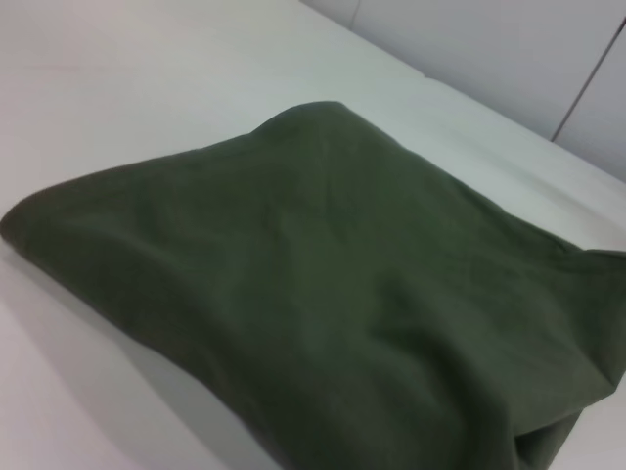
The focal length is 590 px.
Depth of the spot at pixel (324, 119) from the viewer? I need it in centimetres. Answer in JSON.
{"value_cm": 36.2}
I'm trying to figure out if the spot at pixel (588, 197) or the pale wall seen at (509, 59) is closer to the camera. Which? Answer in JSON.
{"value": "spot at pixel (588, 197)"}
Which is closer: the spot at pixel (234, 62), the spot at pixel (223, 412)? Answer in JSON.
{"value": "spot at pixel (223, 412)"}
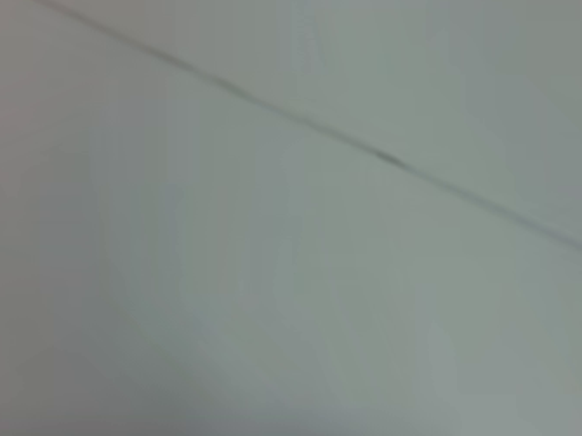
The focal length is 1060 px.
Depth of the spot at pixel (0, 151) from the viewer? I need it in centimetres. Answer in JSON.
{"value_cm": 30.7}
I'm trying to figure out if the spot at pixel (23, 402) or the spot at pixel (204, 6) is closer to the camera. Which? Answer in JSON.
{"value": "spot at pixel (23, 402)"}
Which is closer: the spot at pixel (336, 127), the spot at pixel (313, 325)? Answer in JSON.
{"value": "spot at pixel (313, 325)"}
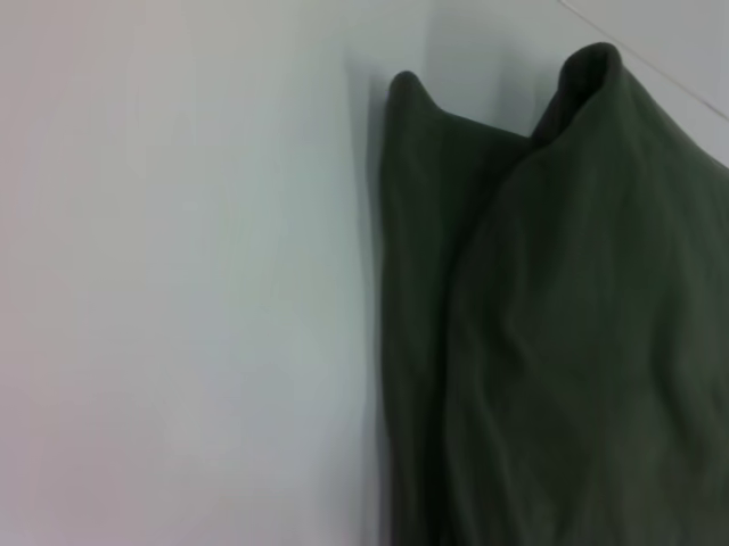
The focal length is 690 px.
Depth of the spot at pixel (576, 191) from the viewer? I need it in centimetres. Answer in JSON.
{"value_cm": 25.4}
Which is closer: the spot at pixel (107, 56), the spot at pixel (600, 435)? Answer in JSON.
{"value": "spot at pixel (107, 56)"}
